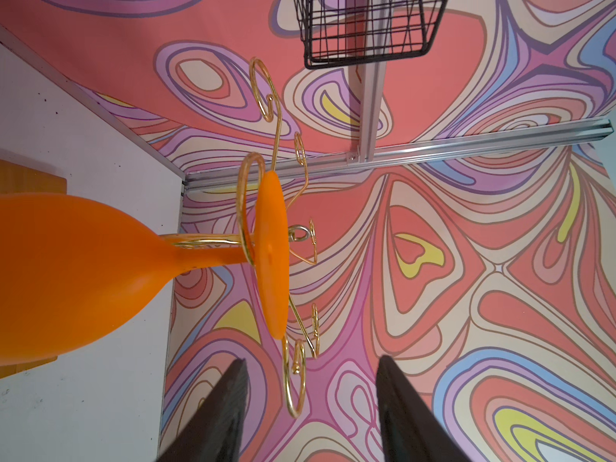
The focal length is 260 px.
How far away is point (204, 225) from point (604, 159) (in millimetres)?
912

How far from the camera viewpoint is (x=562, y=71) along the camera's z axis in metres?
0.441

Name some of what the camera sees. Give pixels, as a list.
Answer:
- wine glass [56,275]
- rack curl [293,386]

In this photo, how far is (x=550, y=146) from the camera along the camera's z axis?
1.864 ft

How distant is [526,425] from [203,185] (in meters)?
0.802

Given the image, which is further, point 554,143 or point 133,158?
point 554,143

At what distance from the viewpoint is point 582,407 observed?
0.437 metres

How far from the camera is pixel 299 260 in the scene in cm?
59.3

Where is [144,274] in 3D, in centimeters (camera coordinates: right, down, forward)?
(-7.6, 1.9, 12.1)

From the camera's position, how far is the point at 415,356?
0.500m

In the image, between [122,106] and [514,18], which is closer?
[514,18]

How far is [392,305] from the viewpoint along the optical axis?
0.531 meters

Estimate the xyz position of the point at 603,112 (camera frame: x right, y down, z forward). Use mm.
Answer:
(611, -229, 527)

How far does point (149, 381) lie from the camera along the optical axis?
0.475m

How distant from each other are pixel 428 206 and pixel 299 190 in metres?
0.302

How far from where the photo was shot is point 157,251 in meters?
0.125

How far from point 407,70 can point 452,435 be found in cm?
59.1
